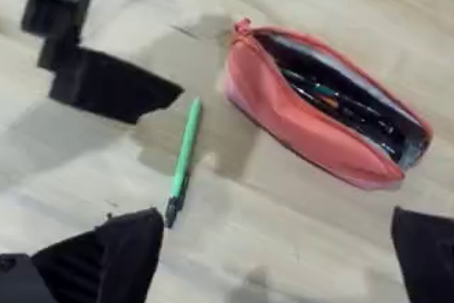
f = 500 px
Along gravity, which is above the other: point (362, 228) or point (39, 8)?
point (39, 8)

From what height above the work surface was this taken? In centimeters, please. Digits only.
54.2

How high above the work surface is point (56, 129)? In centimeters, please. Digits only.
0.0

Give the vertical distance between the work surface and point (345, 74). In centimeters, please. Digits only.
9.0

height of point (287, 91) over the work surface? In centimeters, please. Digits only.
8.2

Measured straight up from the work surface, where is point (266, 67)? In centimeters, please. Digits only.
8.6

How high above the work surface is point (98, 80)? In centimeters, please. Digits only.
20.9

